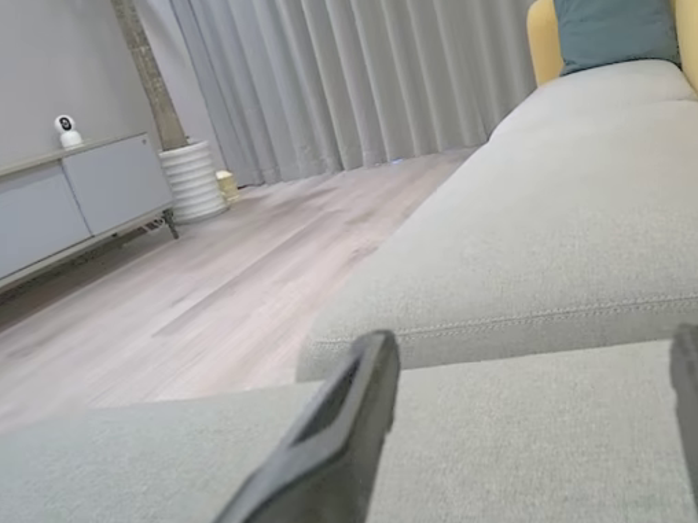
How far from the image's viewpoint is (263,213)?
3.498 metres

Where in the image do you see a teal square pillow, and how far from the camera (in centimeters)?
(613, 11), 248.7 centimeters

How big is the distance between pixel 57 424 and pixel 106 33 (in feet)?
11.342

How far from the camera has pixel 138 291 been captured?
2.652 meters

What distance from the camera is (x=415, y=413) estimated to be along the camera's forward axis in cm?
42.0

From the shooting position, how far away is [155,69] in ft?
12.278

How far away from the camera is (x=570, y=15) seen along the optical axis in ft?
8.480

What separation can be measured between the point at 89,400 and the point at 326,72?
108.40 inches

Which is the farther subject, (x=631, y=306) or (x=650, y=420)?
(x=631, y=306)

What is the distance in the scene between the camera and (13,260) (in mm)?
2697

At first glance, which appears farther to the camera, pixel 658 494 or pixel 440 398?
pixel 440 398

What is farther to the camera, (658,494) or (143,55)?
(143,55)

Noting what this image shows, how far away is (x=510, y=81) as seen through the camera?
11.992 feet

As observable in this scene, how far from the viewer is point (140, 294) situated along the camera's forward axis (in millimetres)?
2600

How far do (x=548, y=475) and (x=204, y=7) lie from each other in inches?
169.53

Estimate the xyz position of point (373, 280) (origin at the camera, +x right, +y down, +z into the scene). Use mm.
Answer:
(29, 22, 798)

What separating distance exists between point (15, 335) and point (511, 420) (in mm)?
2466

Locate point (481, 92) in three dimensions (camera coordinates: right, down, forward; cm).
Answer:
(72.6, -93.8, 374.0)
